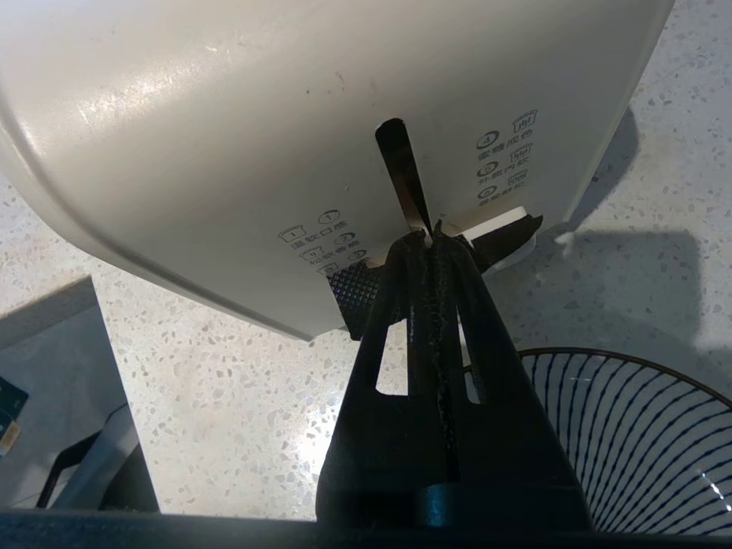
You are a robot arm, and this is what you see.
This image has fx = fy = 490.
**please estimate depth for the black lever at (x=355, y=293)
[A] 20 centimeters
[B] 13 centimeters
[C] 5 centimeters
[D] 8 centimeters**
B

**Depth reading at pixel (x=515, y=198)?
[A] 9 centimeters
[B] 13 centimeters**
B

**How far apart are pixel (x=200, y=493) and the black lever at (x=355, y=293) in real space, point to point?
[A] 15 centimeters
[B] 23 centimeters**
A

